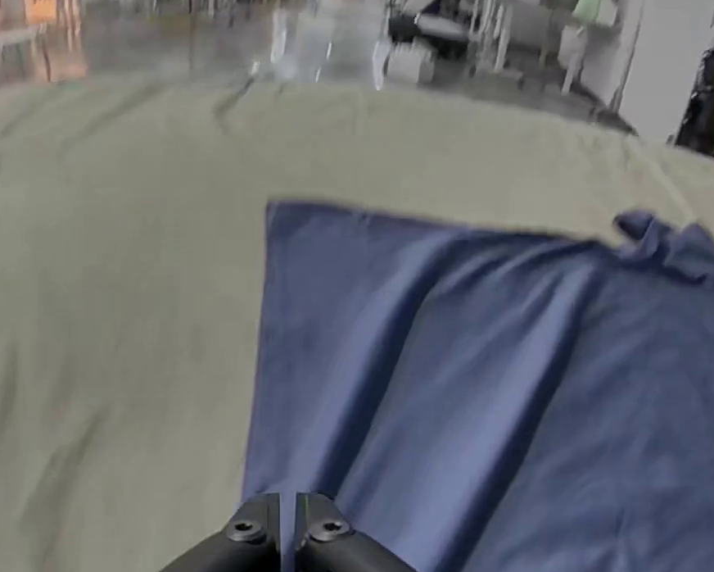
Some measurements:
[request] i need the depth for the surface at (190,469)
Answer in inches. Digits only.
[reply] 9.3
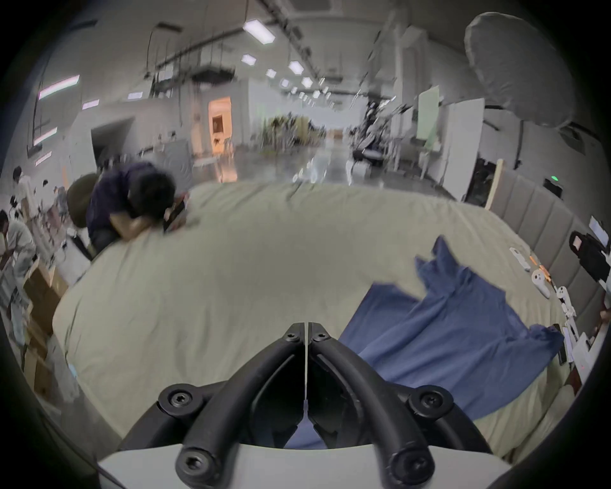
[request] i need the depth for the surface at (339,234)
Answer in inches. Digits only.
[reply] 19.9
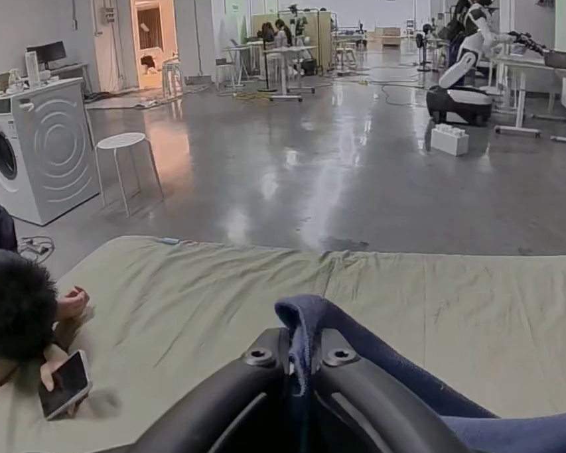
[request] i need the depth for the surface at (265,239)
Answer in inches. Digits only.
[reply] 77.8
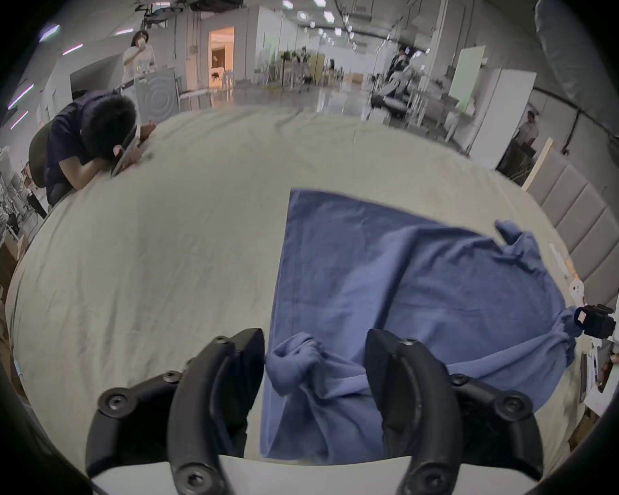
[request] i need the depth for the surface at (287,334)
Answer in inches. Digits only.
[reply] 6.2
